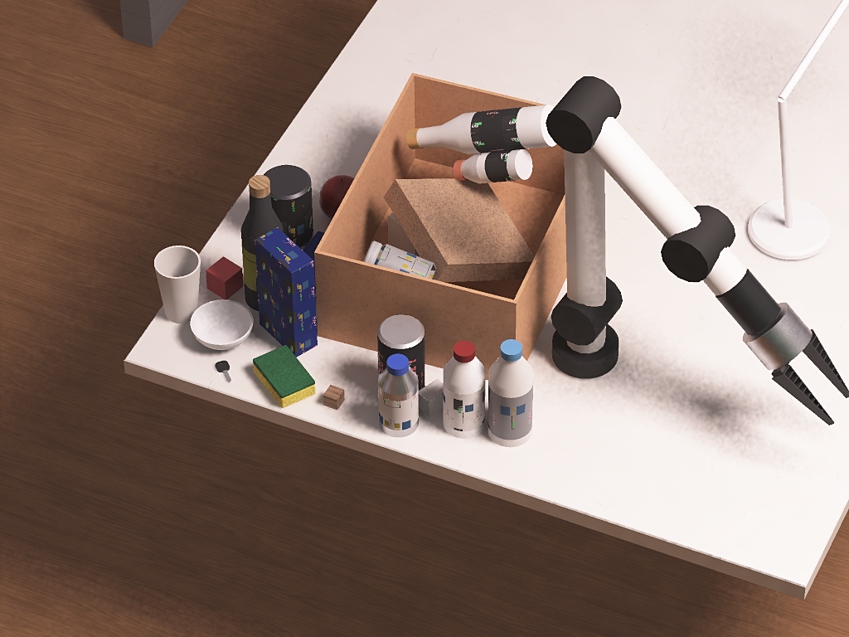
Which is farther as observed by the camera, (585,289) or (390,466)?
(390,466)

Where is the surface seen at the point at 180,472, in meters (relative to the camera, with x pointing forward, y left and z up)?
(5.733, 0.394, -0.248)

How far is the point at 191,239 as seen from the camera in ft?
20.035

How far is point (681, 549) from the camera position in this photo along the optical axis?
4.835m

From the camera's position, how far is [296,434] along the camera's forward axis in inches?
227.93

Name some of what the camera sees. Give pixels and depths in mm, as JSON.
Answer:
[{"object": "bowl", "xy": [221, 324], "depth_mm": 5120}, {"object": "cup", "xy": [178, 281], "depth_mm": 5053}]

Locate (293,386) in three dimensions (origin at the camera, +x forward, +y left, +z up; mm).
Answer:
(5002, 184, -96)

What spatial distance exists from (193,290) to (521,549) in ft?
2.703

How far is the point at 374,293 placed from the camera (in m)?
5.002

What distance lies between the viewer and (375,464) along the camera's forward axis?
226.09 inches

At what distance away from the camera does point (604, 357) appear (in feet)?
16.495

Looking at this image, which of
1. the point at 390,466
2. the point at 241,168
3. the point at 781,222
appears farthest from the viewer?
the point at 241,168

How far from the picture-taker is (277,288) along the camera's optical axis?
197.50 inches

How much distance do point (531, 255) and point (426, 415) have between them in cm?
30.4

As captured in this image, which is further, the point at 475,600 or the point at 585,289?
the point at 475,600

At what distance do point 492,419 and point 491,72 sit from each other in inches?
30.37

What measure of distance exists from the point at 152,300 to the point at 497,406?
4.085 ft

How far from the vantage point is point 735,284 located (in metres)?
4.769
